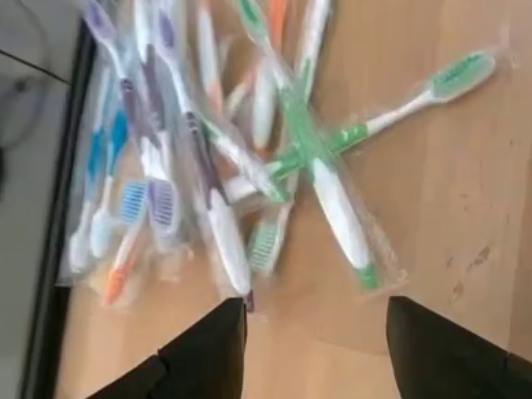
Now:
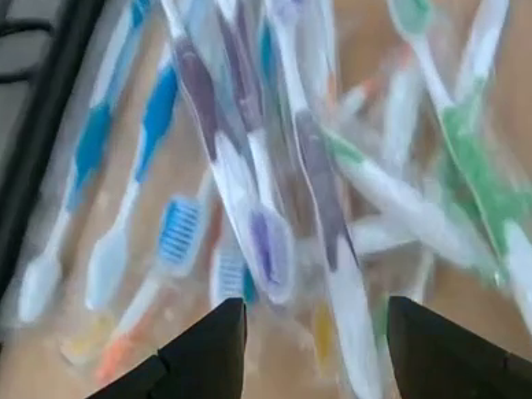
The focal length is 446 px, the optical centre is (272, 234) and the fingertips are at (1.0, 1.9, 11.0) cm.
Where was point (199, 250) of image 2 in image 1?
[143, 211]
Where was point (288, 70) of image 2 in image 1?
[177, 87]
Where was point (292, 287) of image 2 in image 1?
[177, 224]
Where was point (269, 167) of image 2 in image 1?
[170, 153]
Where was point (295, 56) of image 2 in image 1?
[181, 77]
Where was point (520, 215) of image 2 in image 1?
[324, 155]
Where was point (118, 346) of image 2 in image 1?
[114, 277]
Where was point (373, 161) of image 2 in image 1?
[227, 137]
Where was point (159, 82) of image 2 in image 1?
[119, 109]
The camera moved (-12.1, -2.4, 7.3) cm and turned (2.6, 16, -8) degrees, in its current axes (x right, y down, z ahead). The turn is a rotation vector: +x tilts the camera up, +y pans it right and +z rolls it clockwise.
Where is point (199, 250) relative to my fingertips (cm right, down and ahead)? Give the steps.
In image 1: (143, 211)
Lens distortion: small
Without the rotation = (143, 211) rotated by (-2.6, -16, 8) degrees = (-3, 200)
Parallax in x = -3 - 199 = -202 px
Pixels from centre = -3 - 272 = -275 px
Depth = (focal length · move right - pixels from centre · move ahead) / parallax = (446 · (-12.1) - (-275) · 7.3) / (-202) = (-5396.6 - (-2007.5)) / (-202) = -3389.1 / (-202) = 16.8 cm
Right of the camera = (x - centre x) · depth / focal length = (199 - 272) · 16.8 / 446 = -2.7 cm
Down from the camera = (y - centre y) · depth / focal length = (250 - 234) · 16.8 / 446 = 0.6 cm
Offset = (right, down, depth) - fingertips = (-2.7, 0.6, 16.8) - (1.0, 1.9, 11.0) = (-3.7, -1.3, 5.8) cm
If I closed now, would that point be between the fingertips? no
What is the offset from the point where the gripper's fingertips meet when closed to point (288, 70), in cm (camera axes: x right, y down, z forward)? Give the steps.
In image 1: (177, 87)
Lens distortion: small
Without the rotation = (177, 87) rotated by (-2.6, -16, 8) degrees = (61, 74)
Parallax in x = 61 - 288 = -227 px
Pixels from centre = 61 - 272 = -211 px
Depth = (focal length · move right - pixels from centre · move ahead) / parallax = (446 · (-12.1) - (-211) · 7.3) / (-227) = (-5396.6 - (-1540.3)) / (-227) = -3856.3 / (-227) = 17.0 cm
Right of the camera = (x - centre x) · depth / focal length = (288 - 272) · 17.0 / 446 = 0.6 cm
Down from the camera = (y - centre y) · depth / focal length = (70 - 234) · 17.0 / 446 = -6.3 cm
Offset = (right, down, depth) - fingertips = (0.6, -6.3, 17.0) - (1.0, 1.9, 11.0) = (-0.4, -8.2, 6.0) cm
If I closed now, would that point be between the fingertips? no
